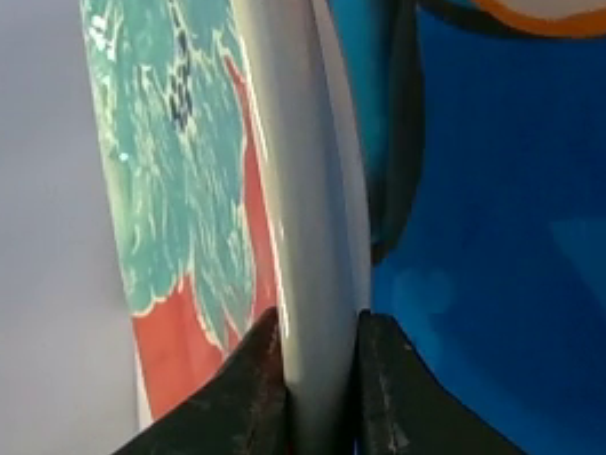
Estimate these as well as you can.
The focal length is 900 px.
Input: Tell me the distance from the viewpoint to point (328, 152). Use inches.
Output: 4.3 in
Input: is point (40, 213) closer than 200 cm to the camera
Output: Yes
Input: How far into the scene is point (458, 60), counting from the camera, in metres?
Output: 0.266 m
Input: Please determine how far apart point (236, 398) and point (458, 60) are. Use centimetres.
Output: 18.6 cm
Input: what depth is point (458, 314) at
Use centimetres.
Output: 28.8 cm
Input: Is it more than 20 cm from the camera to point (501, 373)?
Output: Yes
